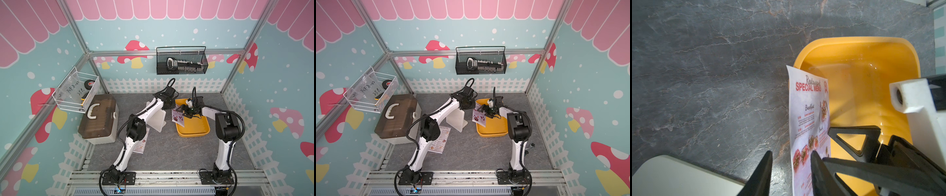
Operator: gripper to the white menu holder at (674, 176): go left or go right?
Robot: left
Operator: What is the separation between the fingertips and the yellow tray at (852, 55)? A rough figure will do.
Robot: 0.21 metres
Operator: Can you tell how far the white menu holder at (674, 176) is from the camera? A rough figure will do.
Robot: 0.15 metres
